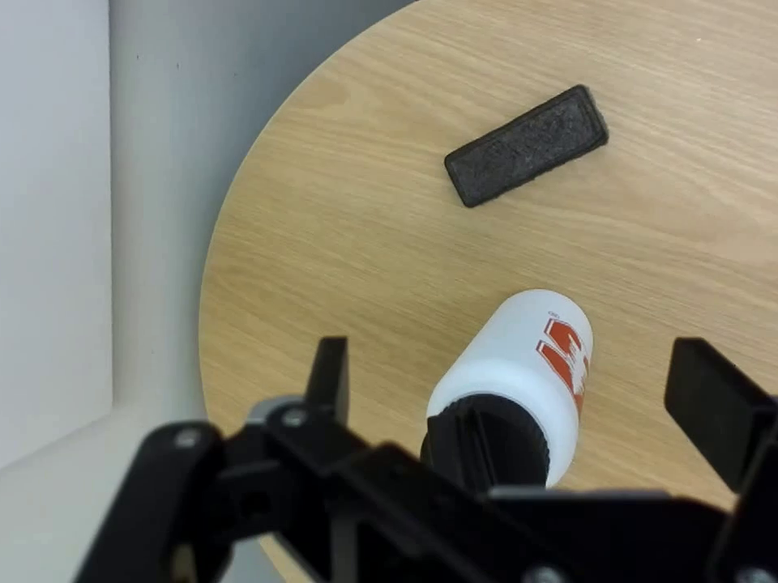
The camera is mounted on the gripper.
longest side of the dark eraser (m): 0.12
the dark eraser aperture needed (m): 0.05
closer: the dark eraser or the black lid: black lid
